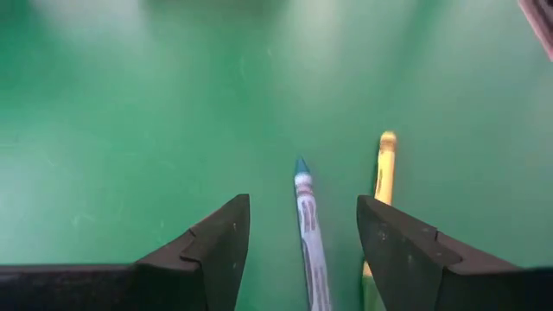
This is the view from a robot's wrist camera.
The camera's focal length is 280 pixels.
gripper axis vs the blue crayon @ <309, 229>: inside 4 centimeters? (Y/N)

Y.

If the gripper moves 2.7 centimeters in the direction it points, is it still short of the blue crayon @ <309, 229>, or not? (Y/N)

N.

